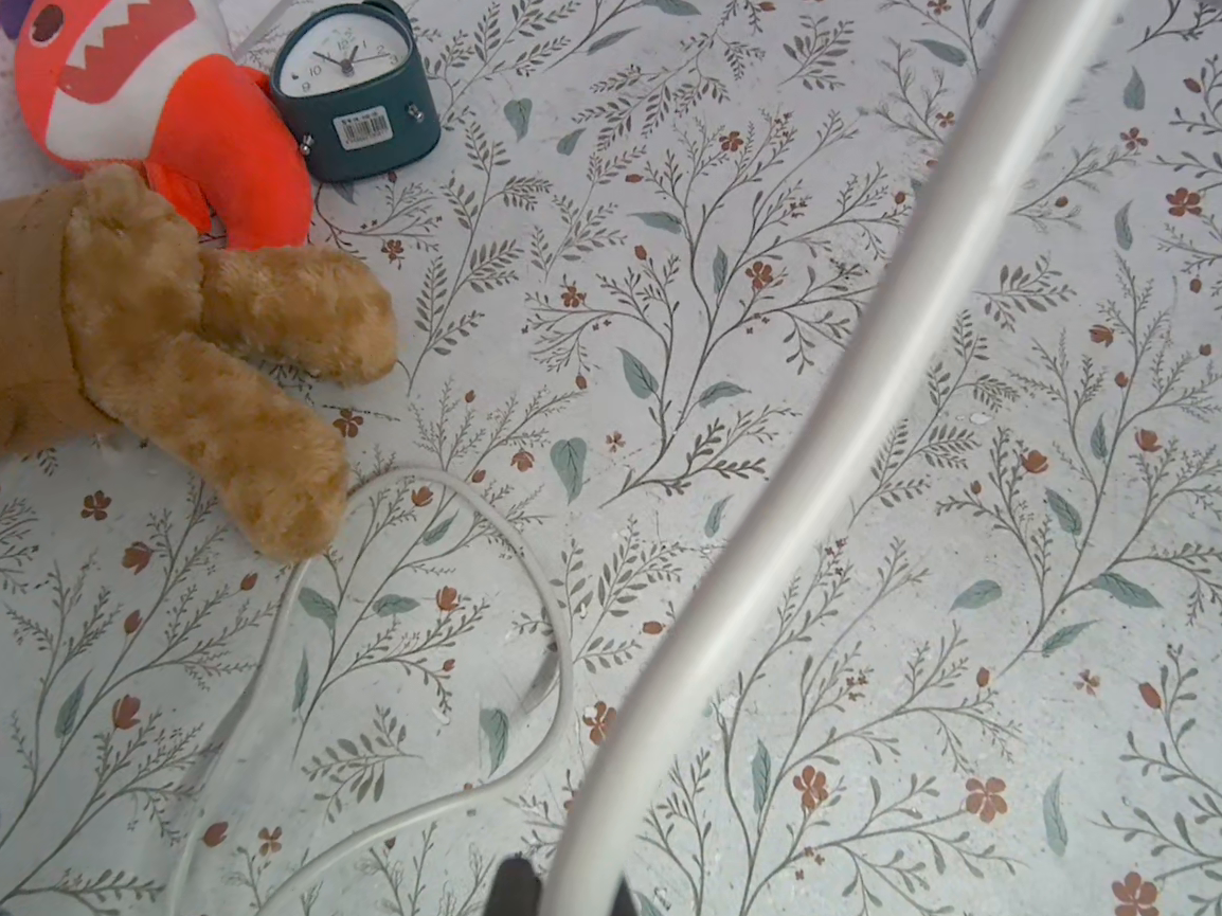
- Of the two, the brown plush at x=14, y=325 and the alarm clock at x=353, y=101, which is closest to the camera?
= brown plush
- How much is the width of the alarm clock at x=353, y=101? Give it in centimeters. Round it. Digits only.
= 8
